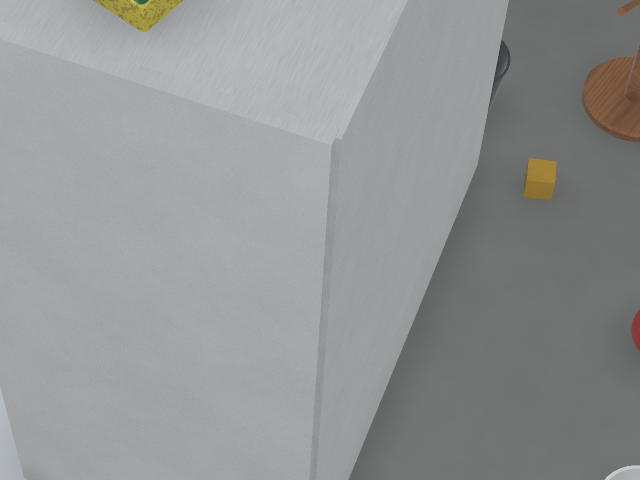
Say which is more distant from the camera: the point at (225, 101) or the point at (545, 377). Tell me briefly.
It's the point at (545, 377).
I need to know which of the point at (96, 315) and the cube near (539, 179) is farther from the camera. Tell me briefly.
The cube near (539, 179) lies farther out.
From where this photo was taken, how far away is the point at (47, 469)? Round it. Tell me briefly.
It's about 1.4 metres away.
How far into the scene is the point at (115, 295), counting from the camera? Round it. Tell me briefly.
Roughly 1.1 metres.
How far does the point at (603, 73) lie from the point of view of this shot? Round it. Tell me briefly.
Looks like 1.8 metres.
